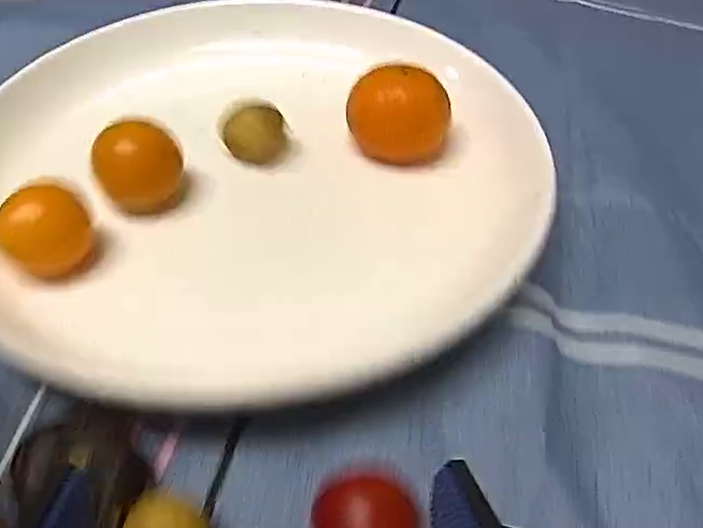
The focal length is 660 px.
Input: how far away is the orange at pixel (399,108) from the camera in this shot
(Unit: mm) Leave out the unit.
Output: 261
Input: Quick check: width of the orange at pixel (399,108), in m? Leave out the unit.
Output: 0.044
